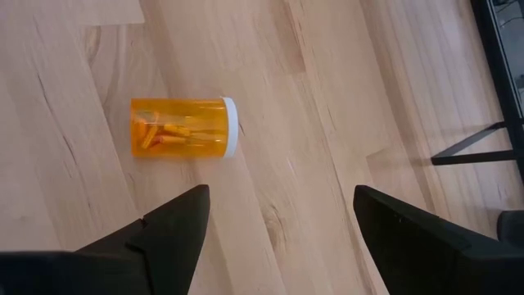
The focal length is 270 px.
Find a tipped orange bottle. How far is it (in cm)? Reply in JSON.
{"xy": [184, 128], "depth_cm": 18.1}
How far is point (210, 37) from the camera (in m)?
0.225
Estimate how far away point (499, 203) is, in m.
0.410
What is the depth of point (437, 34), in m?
0.387
